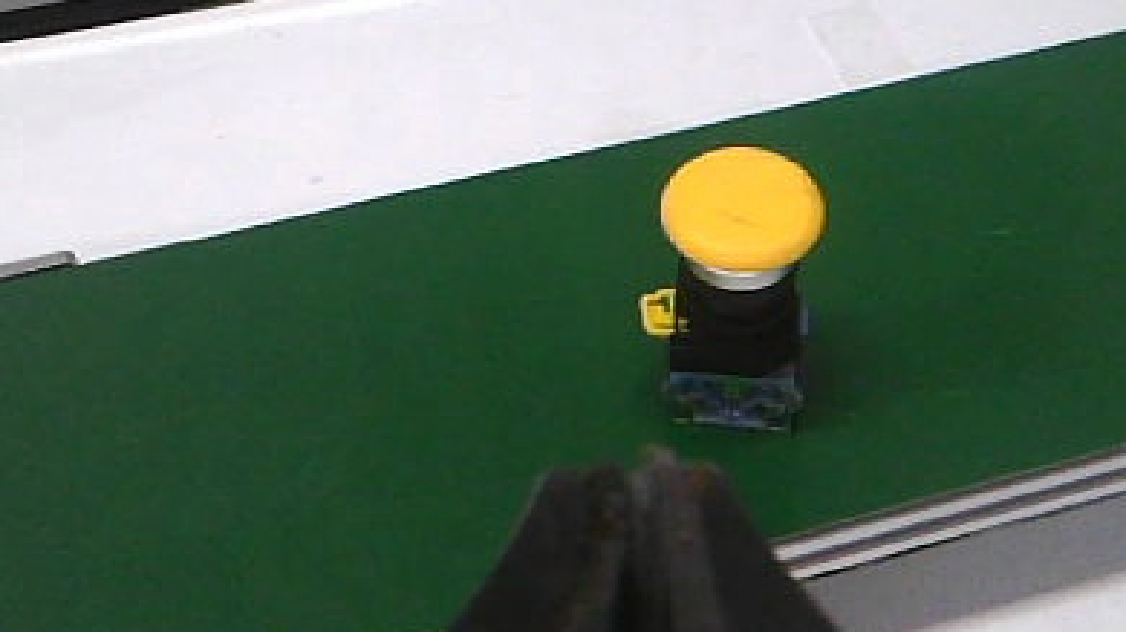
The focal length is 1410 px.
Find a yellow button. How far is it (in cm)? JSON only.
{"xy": [743, 212], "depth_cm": 32.9}
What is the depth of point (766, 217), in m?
0.327
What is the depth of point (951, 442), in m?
0.366
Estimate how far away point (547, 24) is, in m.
0.593
